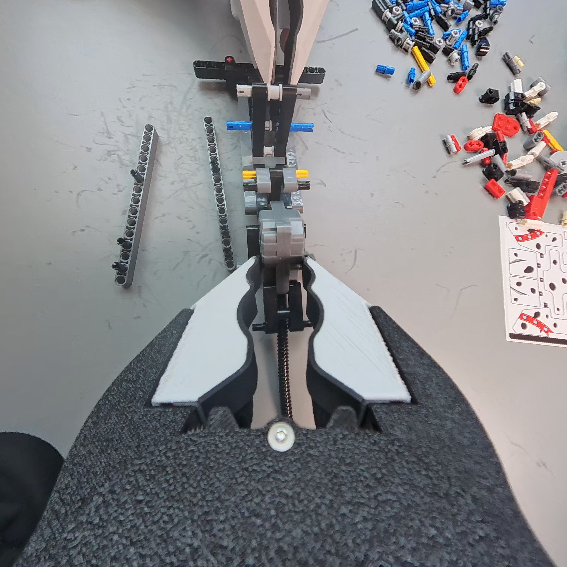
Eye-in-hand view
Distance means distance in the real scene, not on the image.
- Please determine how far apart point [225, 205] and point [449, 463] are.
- That's roughly 17.2 cm.
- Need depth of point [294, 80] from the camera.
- 16.1 cm or so.
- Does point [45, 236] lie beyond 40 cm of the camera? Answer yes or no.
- No
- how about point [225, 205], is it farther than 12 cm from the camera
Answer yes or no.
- Yes
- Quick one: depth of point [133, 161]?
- 17.6 cm from the camera.
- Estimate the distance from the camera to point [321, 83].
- 20.3 cm.
